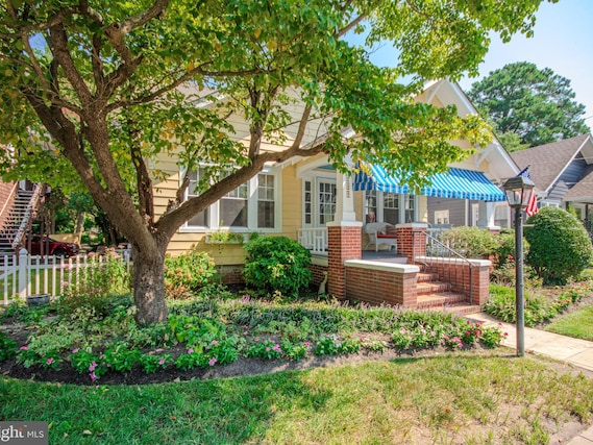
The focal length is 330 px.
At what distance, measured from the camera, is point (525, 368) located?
164 inches

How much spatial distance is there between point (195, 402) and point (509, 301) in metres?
6.63

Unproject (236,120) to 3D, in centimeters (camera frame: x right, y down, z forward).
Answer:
(-175, -298, 970)

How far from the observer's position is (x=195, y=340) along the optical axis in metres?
4.28

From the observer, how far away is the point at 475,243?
29.9 ft

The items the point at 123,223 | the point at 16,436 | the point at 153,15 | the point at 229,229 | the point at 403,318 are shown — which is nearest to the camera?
the point at 16,436

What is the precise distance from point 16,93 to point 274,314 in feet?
15.1

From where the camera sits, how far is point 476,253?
912 centimetres

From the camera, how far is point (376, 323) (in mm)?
5411

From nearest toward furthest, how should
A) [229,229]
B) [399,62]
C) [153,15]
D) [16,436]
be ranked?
[16,436]
[153,15]
[399,62]
[229,229]

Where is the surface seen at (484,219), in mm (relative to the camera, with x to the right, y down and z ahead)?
(6984, -113, 11983)

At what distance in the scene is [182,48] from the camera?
398 centimetres

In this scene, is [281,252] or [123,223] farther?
[281,252]

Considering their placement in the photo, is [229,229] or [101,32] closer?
[101,32]

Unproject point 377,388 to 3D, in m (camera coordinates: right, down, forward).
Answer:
(0.88, 1.79, 3.53)

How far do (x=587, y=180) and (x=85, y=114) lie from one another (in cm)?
2482

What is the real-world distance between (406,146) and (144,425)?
4653 millimetres

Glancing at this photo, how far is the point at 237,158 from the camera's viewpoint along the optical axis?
5.09 meters

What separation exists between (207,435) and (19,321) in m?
4.74

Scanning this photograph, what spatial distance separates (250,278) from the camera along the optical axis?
7976 millimetres

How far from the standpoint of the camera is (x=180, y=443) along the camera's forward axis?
8.62 ft

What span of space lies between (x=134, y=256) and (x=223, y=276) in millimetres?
4407

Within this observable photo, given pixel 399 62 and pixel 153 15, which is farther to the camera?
pixel 399 62
